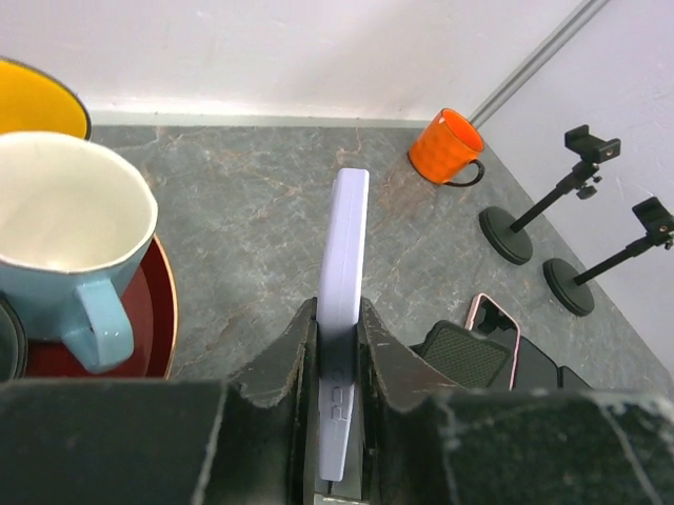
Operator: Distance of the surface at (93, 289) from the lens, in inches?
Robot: approximately 7.4 inches
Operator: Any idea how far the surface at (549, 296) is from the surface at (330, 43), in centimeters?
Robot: approximately 51.2 centimeters
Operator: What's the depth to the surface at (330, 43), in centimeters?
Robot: approximately 50.0 centimeters
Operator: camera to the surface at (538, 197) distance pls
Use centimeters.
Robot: approximately 90.8 centimeters
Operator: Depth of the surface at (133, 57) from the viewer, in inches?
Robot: approximately 14.7 inches
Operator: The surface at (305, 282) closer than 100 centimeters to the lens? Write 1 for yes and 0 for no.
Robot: 1
